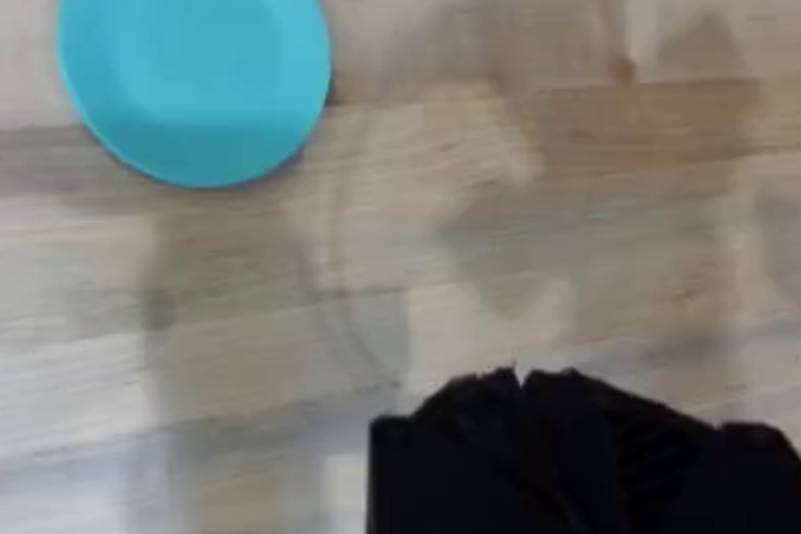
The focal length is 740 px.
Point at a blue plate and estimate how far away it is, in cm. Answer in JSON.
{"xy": [193, 45], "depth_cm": 31.6}
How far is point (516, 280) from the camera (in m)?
0.388
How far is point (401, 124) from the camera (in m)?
0.356
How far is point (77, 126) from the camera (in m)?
0.311
